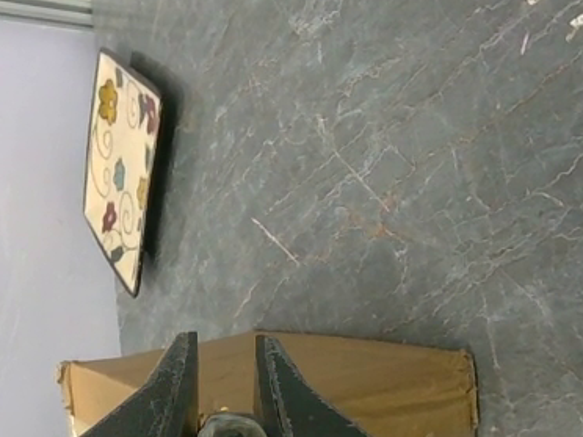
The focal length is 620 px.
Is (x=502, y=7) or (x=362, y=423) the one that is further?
(x=502, y=7)

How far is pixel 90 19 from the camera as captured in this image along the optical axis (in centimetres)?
84.0

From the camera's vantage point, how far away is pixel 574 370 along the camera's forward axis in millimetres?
238

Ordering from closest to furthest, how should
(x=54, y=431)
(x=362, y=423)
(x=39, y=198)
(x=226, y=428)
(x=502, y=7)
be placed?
(x=226, y=428), (x=362, y=423), (x=502, y=7), (x=54, y=431), (x=39, y=198)

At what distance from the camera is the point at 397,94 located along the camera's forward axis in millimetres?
321

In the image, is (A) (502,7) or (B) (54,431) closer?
(A) (502,7)

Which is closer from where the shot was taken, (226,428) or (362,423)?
(226,428)

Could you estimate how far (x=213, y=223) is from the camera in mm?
497

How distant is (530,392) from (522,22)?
150 millimetres

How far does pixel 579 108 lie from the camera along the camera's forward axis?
240mm

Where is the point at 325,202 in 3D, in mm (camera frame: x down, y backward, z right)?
(-9, -371, 19)

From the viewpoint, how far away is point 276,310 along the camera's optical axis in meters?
0.42

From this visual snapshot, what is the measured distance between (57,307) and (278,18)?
508mm

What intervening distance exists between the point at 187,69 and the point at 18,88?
36.8cm

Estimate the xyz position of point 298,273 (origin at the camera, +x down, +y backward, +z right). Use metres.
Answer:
(0.036, -0.396, 0.004)

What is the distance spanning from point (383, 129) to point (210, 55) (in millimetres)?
222

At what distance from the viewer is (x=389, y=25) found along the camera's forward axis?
326 millimetres

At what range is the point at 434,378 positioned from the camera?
0.27 m

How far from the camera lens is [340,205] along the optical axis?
35.8 cm

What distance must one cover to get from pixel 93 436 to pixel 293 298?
319mm

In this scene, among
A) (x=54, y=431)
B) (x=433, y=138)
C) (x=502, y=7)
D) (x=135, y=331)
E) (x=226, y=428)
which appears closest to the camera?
(x=226, y=428)

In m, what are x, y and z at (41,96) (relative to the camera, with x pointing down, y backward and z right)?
(-0.163, -0.804, -0.334)

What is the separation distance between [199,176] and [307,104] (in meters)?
0.16
